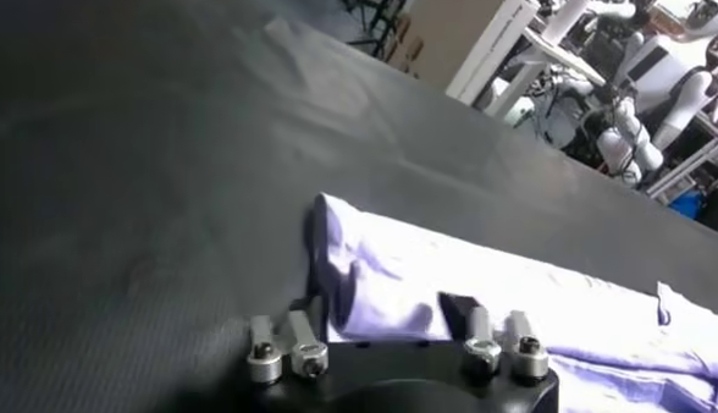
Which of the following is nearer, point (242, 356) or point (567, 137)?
point (242, 356)

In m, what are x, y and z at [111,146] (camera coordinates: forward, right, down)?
(0.237, -0.145, -0.035)

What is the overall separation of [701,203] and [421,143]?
12.815 feet

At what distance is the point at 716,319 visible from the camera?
1.471 feet

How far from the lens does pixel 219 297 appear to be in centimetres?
20.8

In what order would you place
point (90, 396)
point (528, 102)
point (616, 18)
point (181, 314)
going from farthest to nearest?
point (528, 102), point (616, 18), point (181, 314), point (90, 396)

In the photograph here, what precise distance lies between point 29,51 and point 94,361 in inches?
8.24

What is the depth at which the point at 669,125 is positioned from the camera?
170.8 centimetres

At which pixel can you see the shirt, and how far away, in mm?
(392, 269), 270 mm

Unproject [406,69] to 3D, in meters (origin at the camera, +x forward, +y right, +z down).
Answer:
(1.647, 0.194, -0.565)

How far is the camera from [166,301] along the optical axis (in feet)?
0.636

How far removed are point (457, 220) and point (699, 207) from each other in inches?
155.09

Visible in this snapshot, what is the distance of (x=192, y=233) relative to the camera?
0.737 feet

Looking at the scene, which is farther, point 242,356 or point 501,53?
point 501,53

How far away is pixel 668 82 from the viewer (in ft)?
5.644

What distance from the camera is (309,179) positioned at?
30.2 centimetres

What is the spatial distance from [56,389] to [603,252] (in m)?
0.510

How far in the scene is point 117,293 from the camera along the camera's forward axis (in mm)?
186
